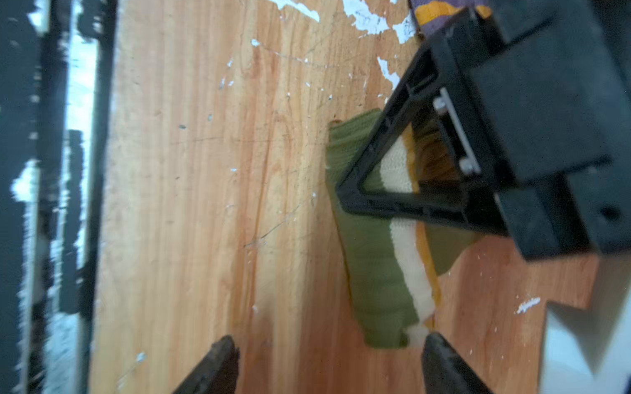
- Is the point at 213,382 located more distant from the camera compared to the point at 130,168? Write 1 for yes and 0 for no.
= 0
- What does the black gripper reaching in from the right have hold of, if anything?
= olive green striped fabric
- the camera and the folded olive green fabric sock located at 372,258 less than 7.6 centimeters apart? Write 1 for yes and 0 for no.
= 0
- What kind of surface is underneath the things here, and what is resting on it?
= A folded piece of green fabric is on a worn wood-look surface.
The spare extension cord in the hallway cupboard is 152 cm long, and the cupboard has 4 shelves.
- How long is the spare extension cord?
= 152 cm
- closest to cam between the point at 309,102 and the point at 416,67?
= point at 416,67
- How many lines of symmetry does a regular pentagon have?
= A regular pentagon has five lines of symmetry.
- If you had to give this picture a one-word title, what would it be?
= Gripping
